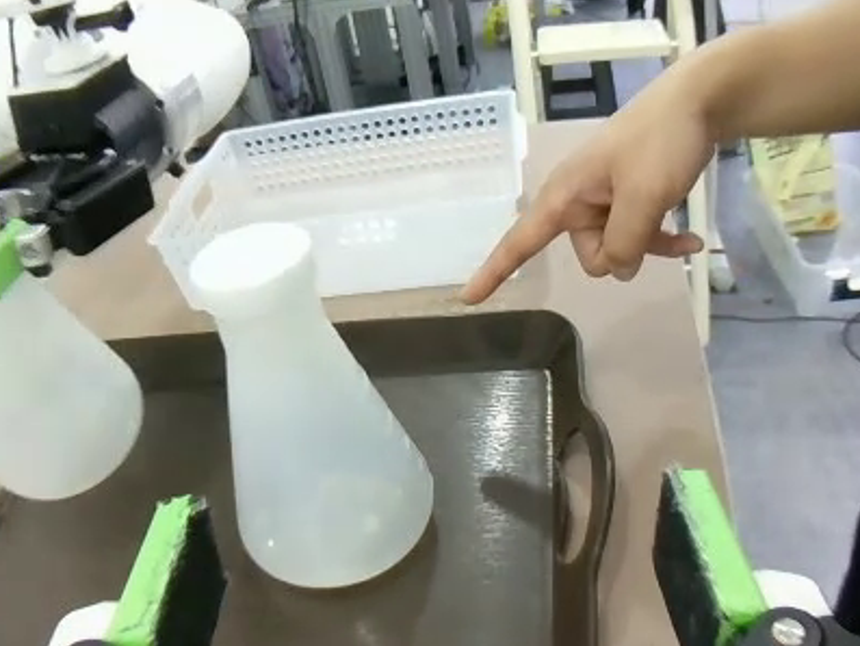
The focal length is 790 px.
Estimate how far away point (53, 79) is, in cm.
39.0
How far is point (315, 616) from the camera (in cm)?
36.7
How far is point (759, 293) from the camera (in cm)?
192.6
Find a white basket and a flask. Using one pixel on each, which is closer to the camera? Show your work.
White basket: pixel (414, 152), depth ≈ 72.9 cm
Flask: pixel (332, 477), depth ≈ 34.2 cm
Depths: 34.2 < 72.9
Closer to the camera: flask
